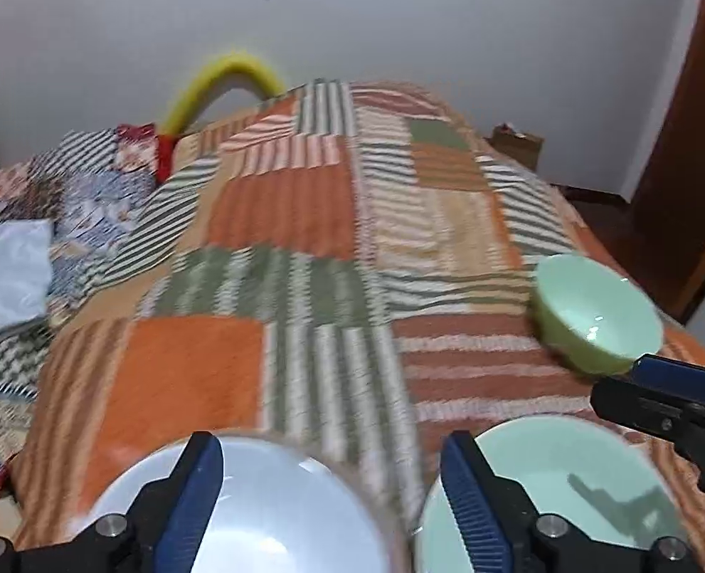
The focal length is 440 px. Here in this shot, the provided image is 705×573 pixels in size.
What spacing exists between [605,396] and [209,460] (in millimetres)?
148

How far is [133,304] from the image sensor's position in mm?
352

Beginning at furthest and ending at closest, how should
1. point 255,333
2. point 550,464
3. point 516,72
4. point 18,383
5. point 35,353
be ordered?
point 516,72, point 35,353, point 18,383, point 255,333, point 550,464

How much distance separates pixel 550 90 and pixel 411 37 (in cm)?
71.8

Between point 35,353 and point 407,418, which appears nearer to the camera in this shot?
point 407,418

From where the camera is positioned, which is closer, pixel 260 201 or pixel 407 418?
pixel 407 418

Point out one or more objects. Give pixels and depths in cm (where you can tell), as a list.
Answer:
- patchwork bedspread (305, 211): 49.1 cm
- pale green plate (547, 502)

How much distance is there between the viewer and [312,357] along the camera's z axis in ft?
1.085

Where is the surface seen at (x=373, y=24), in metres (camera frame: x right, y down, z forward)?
(0.084, -0.974, 1.412)

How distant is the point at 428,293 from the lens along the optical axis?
42.0 cm

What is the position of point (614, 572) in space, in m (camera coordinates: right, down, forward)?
(0.051, 0.052, 0.058)

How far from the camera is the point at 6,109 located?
1190mm

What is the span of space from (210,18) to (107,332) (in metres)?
1.388

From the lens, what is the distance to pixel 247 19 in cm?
130.2

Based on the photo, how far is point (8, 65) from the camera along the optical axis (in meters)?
1.091

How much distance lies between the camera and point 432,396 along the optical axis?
30.1 centimetres

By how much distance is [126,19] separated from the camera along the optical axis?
1.166 metres

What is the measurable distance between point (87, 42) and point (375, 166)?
1.323 meters
